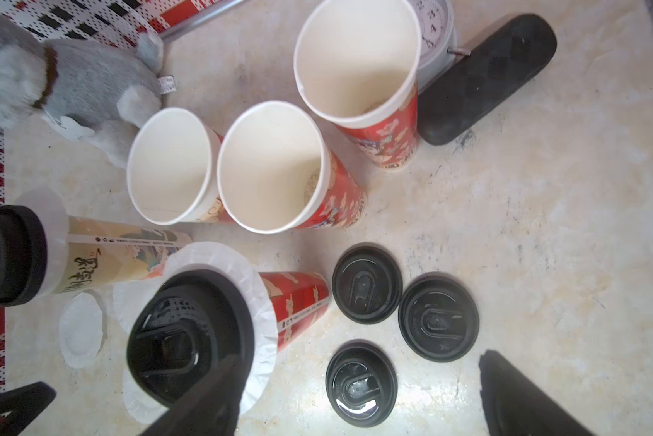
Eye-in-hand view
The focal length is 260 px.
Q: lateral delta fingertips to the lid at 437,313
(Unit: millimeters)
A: Roughly 86 millimeters right for the lid at 437,313.
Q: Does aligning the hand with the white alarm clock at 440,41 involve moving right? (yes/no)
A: yes
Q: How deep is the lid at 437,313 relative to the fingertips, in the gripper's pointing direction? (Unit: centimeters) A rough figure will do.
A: Estimated 16 centimeters.
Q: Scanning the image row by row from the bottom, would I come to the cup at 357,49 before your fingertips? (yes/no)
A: No.
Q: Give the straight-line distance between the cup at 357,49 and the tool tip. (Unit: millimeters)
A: It measures 210 millimeters.
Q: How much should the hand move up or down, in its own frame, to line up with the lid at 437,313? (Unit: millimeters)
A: Move 121 millimeters down.
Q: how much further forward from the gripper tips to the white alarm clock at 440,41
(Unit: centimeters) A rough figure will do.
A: Something like 27 centimeters.
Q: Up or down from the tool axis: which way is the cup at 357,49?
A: Move up.
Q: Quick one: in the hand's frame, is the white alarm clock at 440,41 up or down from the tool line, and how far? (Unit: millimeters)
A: Move 131 millimeters up.
